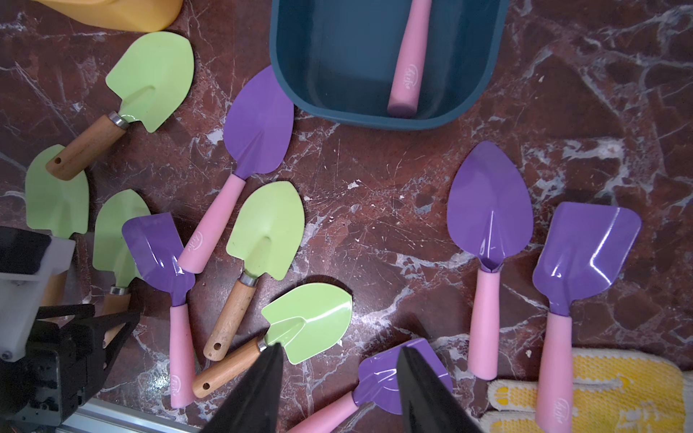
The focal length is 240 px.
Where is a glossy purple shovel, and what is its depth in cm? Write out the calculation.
Pixel: (150, 233)
Edge pixels: (147, 215), (193, 378)
Size in the image = √((193 − 147)² + (378 − 215)²) = 169 px
Actual size ≈ 17.6 cm
Distance from the camera = focal length × actual size / size in the image = 240 × 17.6 / 169 = 25.0 cm
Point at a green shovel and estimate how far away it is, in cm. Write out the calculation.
Pixel: (309, 316)
Edge pixels: (204, 370), (351, 299)
Size in the image = √((351 − 204)² + (370 − 299)²) = 163 px
Actual size ≈ 17.7 cm
Distance from the camera = focal length × actual size / size in the image = 240 × 17.7 / 163 = 26.1 cm
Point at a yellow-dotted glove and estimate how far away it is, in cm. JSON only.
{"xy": [614, 408], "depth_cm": 23.5}
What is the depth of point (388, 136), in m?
0.246
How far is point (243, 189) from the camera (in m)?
0.268
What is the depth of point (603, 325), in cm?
24.0
